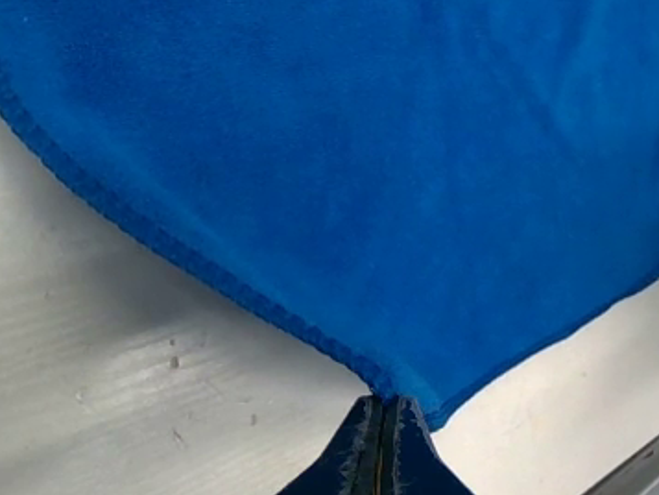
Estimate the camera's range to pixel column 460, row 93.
I'd say 25.4 centimetres.
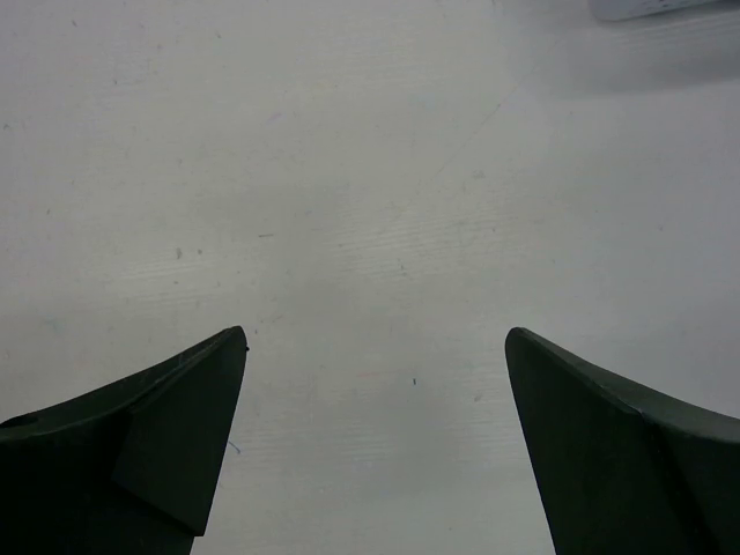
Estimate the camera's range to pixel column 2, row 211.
I'd say 32.5 centimetres.
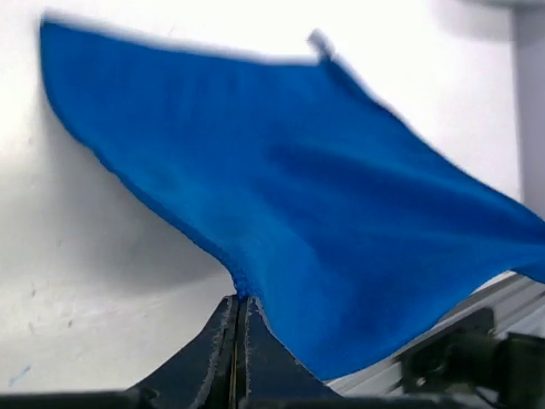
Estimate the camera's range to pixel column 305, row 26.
I'd say 41.7 centimetres.
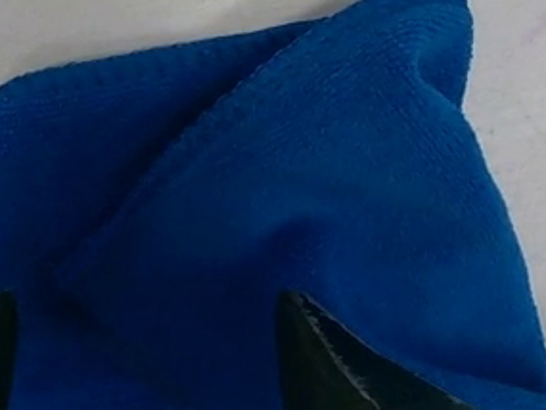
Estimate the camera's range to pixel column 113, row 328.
I'd say 16.4 centimetres.
